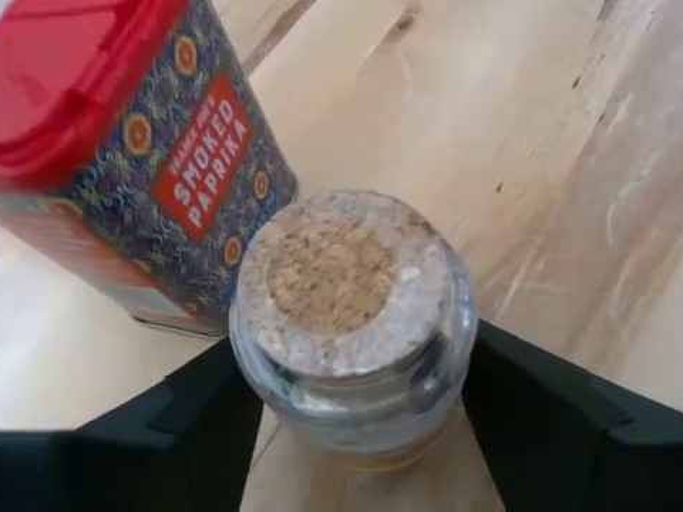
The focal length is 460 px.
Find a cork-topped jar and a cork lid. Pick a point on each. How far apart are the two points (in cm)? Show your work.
Cork-topped jar: at (356, 319), depth ≈ 6.8 cm
Cork lid: at (343, 279), depth ≈ 7.1 cm
Offset across the image ≈ 0.6 cm
Depth offset = 7.1 − 6.8 = 0.3 cm
Distance = √(offset across the image² + depth offset²) = √(0.6² + 0.3²) = 0.7 cm
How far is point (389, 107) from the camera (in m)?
0.169
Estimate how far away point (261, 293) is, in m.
0.074
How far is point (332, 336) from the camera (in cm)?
6.7
